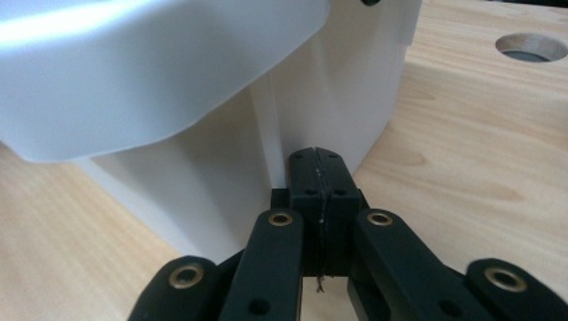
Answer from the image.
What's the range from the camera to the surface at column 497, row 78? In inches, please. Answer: 8.8in.
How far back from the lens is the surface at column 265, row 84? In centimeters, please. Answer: 7.8cm.
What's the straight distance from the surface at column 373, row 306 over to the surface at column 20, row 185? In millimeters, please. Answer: 260mm.
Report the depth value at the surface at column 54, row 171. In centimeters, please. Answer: 21.8cm.
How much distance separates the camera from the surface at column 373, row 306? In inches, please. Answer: 2.7in.
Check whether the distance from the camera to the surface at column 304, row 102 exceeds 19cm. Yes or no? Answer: No.
